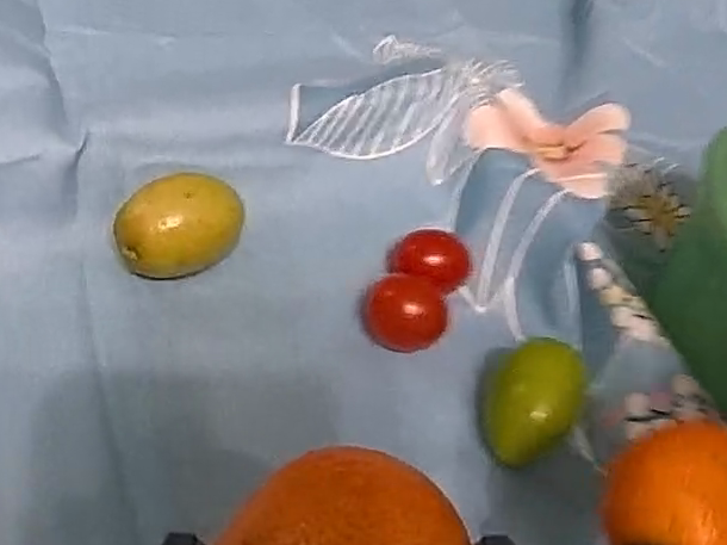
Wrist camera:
### Set the gripper width for the green fruit @ (176, 223): how wide is it (m)?
0.05

